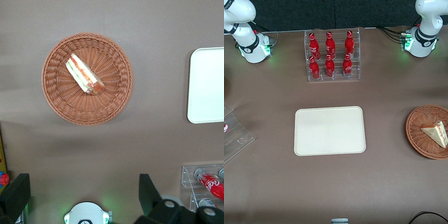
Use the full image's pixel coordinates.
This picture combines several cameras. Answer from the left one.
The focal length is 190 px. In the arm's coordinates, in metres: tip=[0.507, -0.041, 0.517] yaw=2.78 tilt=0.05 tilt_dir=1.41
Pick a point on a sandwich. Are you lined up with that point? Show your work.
Sandwich: pixel (84, 74)
Where the gripper would land: (94, 101)
Offset right in the picture ≈ -0.026 m
Offset up in the picture ≈ 0.091 m
Picture right, in the arm's axes = (cos(yaw), sin(yaw)) = (cos(2.78), sin(2.78)) = (-0.935, 0.354)
Picture up, in the arm's axes = (-sin(yaw), cos(yaw)) = (-0.354, -0.935)
Move = offset right × picture right + offset up × picture up = -0.026 × (-0.935, 0.354) + 0.091 × (-0.354, -0.935) = (-0.008, -0.094) m
Target = tip + move = (0.507, -0.041) + (-0.008, -0.094) = (0.499, -0.135) m
Distance to move = √((-0.008)² + (-0.094)²) = 0.094 m
Lined up (within 0.02 m)? 0.094 ≥ 0.02, so no
